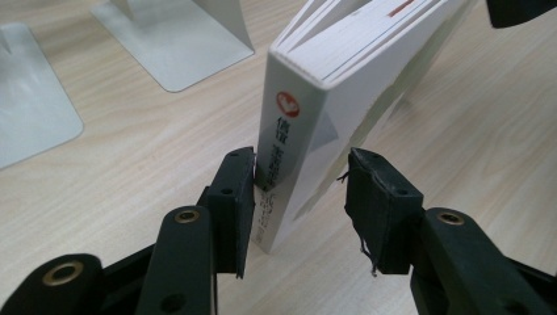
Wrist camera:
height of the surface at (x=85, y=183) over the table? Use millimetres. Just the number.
0
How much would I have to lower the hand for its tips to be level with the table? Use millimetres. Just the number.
68
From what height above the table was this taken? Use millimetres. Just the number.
167
